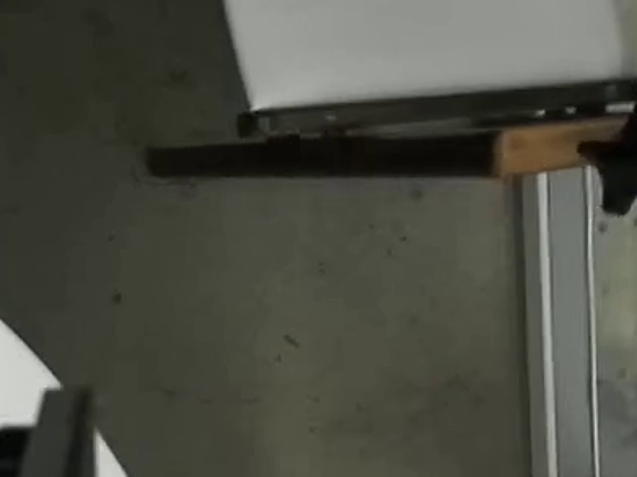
Which is at a greater distance from the camera, pixel (197,173) or pixel (266,80)?
=> pixel (197,173)
What's the length of the vector from pixel (373,455) to pixel (388,218)? No need to be exact.
=> about 0.3 m
From the camera, how far is pixel (388,218)? No need to be exact.
=> about 1.4 m
what depth is pixel (15,251) at
No need to be exact.
=> about 1.3 m
